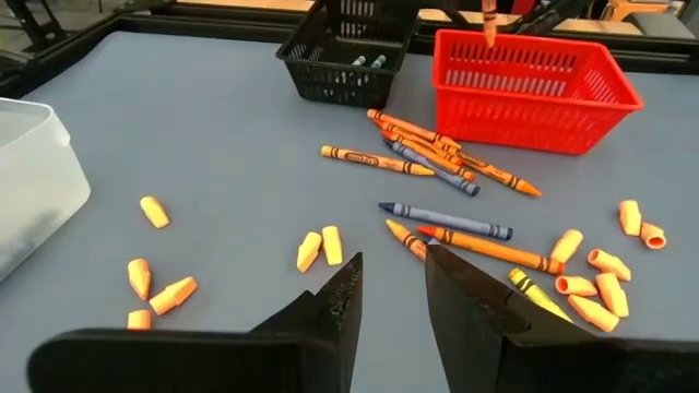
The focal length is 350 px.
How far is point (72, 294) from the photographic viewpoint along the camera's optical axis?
20.5cm

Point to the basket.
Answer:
(529, 93)

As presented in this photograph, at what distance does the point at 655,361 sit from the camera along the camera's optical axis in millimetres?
35

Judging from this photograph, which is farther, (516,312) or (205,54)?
(205,54)

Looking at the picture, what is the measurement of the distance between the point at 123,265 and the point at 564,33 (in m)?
0.524

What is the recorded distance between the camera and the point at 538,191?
10.33 inches

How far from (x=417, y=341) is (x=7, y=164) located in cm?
24.9

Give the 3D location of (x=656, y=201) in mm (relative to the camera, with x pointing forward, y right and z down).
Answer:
(263, 228, 1)

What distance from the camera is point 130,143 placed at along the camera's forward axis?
0.304 metres

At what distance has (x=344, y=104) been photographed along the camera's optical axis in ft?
1.130

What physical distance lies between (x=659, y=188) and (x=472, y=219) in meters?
0.162

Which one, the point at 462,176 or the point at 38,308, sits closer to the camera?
the point at 38,308

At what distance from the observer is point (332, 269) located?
219 millimetres

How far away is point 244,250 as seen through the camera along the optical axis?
0.228 metres

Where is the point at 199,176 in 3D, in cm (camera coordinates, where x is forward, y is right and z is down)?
(27.6, -12.0, -1.8)

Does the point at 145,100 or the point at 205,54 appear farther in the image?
the point at 205,54

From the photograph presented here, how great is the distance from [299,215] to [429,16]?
0.368 metres

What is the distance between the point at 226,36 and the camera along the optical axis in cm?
45.1
